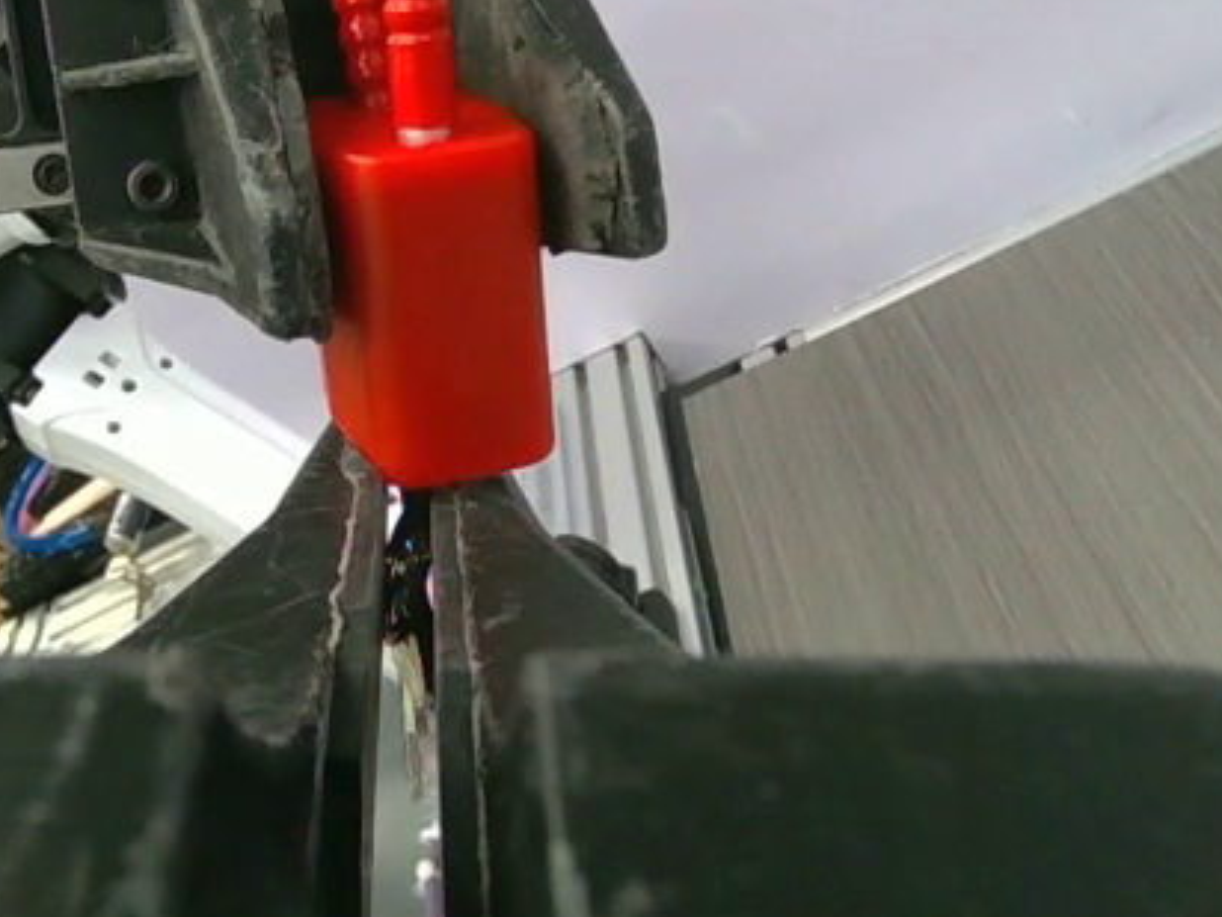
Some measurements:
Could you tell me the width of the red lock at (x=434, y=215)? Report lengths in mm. 18
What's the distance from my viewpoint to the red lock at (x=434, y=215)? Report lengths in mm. 107
